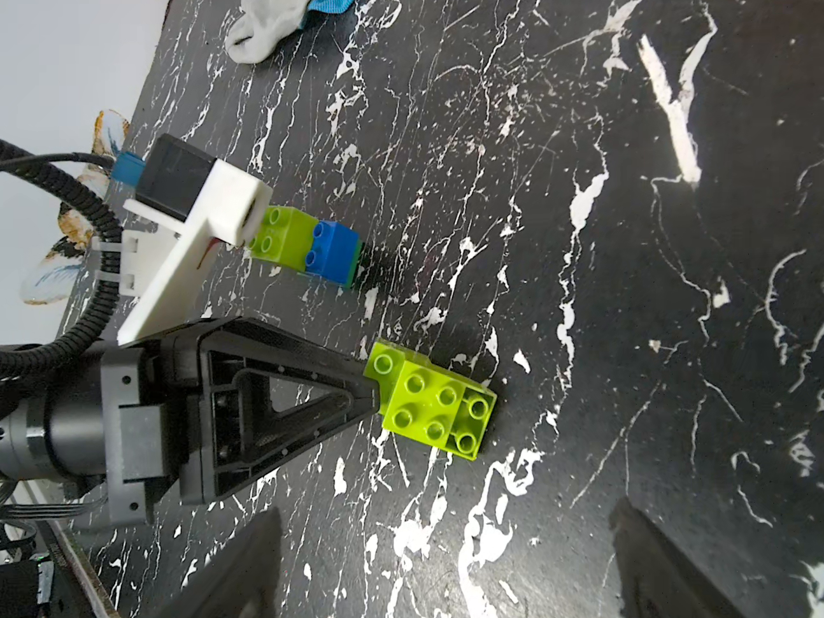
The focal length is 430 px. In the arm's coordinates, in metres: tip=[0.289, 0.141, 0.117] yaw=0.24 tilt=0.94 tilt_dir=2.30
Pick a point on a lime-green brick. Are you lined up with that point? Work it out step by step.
Lime-green brick: pixel (435, 407)
Going straight down, the gripper lands at: (590, 494)
Offset right in the picture ≈ -0.060 m
Offset up in the picture ≈ 0.033 m
Picture right, in the arm's axes = (cos(yaw), sin(yaw)) = (cos(0.24), sin(0.24)) = (0.971, 0.238)
Picture up, in the arm's axes = (-sin(yaw), cos(yaw)) = (-0.238, 0.971)
Move = offset right × picture right + offset up × picture up = -0.060 × (0.971, 0.238) + 0.033 × (-0.238, 0.971) = (-0.066, 0.018) m
New position = tip + move = (0.289, 0.141) + (-0.066, 0.018) = (0.223, 0.159) m
Length of the move = √((-0.066)² + 0.018²) = 0.068 m
Lined up (within 0.02 m)? 0.068 ≥ 0.02, so no
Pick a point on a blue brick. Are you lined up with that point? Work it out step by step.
Blue brick: pixel (333, 256)
Going straight down, the gripper lands at: (590, 494)
Offset right in the picture ≈ -0.130 m
Offset up in the picture ≈ 0.116 m
Picture right, in the arm's axes = (cos(yaw), sin(yaw)) = (cos(0.24), sin(0.24)) = (0.971, 0.238)
Picture up, in the arm's axes = (-sin(yaw), cos(yaw)) = (-0.238, 0.971)
Move = offset right × picture right + offset up × picture up = -0.130 × (0.971, 0.238) + 0.116 × (-0.238, 0.971) = (-0.154, 0.082) m
New position = tip + move = (0.289, 0.141) + (-0.154, 0.082) = (0.135, 0.223) m
Length of the move = √((-0.154)² + 0.082²) = 0.174 m
Lined up (within 0.02 m)? 0.174 ≥ 0.02, so no
